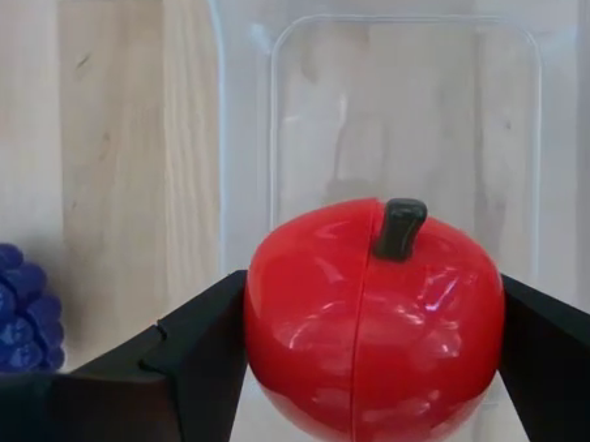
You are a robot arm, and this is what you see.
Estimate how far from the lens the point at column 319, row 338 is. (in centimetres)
Around 7.9 cm
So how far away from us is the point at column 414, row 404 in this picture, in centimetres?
Around 7.6 cm
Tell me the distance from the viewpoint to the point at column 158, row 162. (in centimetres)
Around 19.7 cm
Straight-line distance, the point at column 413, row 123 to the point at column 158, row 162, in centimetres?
Around 11.6 cm
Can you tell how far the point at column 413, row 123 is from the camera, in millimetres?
Around 184 mm
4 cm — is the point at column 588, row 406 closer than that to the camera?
Nope
